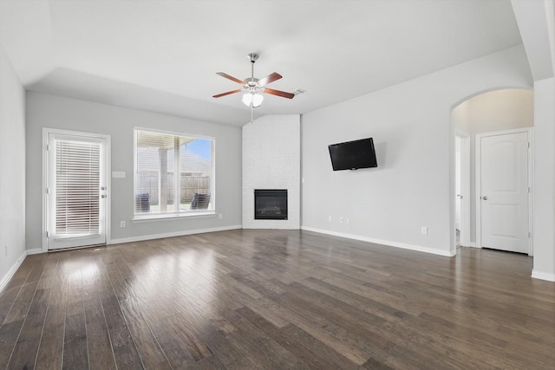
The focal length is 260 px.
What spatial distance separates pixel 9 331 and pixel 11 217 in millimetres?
2069

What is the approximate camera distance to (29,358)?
173 cm

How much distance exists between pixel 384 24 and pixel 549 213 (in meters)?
3.01

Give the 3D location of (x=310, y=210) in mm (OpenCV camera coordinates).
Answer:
(812, 650, 6562)

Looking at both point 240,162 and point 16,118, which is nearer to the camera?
point 16,118

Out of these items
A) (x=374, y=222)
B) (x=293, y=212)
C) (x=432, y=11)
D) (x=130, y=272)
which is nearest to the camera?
(x=432, y=11)

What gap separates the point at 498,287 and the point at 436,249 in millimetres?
1385

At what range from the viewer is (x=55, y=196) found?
15.0 ft

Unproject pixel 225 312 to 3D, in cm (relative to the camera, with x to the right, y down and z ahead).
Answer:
(-46, 115, 237)

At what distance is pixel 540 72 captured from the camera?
122 inches

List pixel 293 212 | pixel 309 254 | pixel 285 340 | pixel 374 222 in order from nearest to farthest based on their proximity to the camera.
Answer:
pixel 285 340, pixel 309 254, pixel 374 222, pixel 293 212

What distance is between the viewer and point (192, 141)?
6.34m

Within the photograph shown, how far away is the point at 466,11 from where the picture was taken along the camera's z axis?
2779 mm

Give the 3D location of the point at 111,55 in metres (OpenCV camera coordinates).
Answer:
(-2.26, -1.77, 3.58)

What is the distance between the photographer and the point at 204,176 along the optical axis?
659 centimetres

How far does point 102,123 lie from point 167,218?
2.28 meters

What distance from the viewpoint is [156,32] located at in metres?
3.08

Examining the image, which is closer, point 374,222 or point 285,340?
point 285,340

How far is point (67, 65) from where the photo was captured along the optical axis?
383 cm

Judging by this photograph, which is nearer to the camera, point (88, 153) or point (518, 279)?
point (518, 279)

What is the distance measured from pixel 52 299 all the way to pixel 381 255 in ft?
14.1

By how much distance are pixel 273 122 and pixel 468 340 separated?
586 cm

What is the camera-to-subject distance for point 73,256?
431cm
